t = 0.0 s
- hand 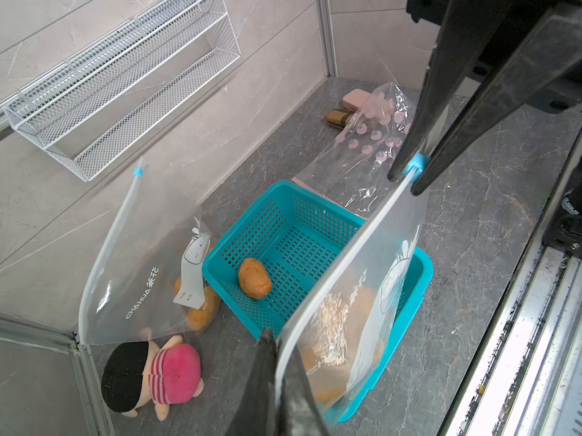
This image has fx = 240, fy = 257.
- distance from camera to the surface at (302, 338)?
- approximately 4.0 in
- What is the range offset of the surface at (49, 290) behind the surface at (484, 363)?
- approximately 7.0 in
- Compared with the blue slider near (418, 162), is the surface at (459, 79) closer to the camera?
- yes
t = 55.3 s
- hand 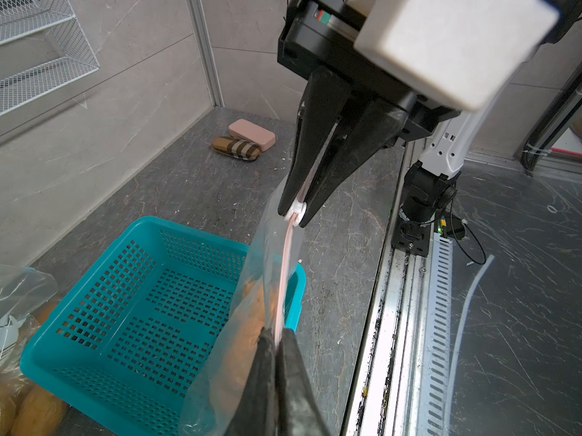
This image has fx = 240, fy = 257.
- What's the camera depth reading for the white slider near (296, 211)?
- approximately 5.5 in
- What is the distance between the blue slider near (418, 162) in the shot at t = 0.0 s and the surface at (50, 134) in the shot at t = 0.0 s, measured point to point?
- approximately 21.5 in
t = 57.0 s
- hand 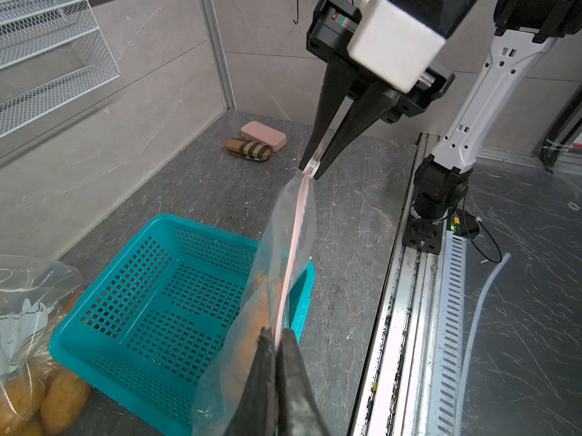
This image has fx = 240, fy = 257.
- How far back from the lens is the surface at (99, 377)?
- approximately 12.4 in
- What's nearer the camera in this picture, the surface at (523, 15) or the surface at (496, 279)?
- the surface at (523, 15)
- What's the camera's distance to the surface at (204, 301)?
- approximately 19.0 in
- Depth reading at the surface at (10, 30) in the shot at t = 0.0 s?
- approximately 14.4 in
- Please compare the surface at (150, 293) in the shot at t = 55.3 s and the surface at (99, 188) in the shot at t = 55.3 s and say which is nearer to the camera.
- the surface at (150, 293) in the shot at t = 55.3 s
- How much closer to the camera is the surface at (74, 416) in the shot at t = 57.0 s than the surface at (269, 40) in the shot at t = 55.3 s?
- 15.7 in
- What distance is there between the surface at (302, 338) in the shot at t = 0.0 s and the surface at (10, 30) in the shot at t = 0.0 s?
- approximately 24.9 in
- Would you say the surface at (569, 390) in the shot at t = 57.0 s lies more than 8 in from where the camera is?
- yes
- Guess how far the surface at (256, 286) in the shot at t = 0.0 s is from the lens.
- approximately 19.5 in
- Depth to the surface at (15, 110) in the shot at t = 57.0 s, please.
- approximately 16.2 in
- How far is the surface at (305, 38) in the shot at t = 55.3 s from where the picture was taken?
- approximately 4.4 in
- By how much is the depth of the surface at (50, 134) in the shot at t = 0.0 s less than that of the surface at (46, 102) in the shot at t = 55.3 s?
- 4.2 in
